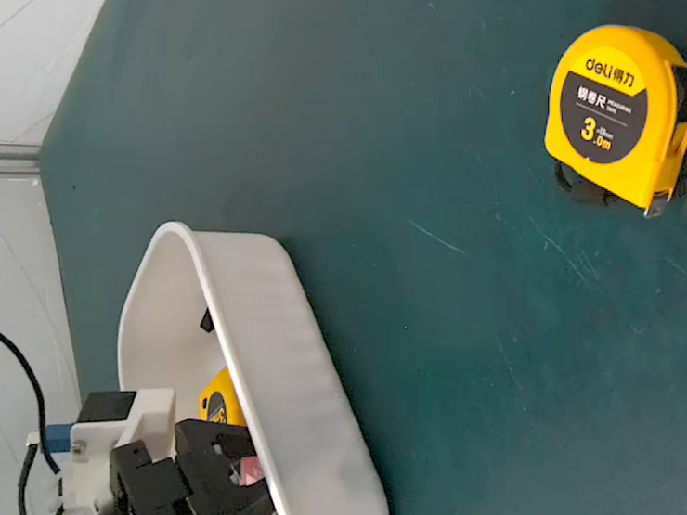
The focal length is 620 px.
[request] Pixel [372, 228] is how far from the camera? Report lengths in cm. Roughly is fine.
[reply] 38 centimeters.
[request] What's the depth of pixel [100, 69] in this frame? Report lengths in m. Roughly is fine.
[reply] Close to 0.75 meters.
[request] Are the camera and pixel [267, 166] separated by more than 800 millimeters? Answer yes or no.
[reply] no
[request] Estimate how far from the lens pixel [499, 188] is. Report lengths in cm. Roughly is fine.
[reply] It's 29 centimeters away.
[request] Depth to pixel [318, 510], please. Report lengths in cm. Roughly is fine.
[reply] Depth: 35 centimeters.
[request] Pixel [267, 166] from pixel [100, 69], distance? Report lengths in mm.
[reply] Approximately 361 millimeters.
